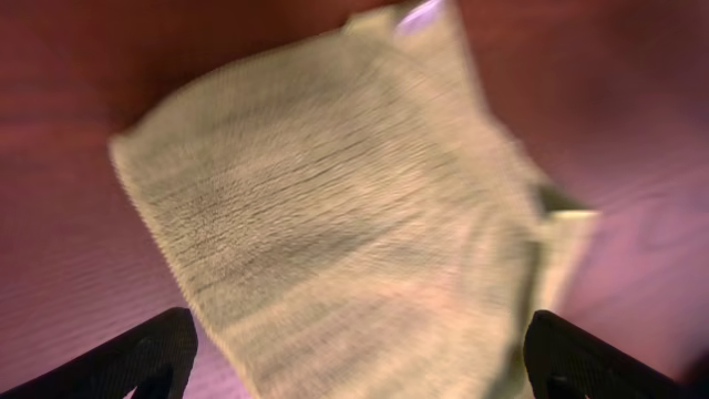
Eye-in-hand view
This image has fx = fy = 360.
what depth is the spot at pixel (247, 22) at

200 millimeters

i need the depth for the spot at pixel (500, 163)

272 millimeters

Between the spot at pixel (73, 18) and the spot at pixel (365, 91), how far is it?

153 millimeters

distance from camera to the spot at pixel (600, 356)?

68 millimeters

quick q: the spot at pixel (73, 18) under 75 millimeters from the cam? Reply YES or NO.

NO

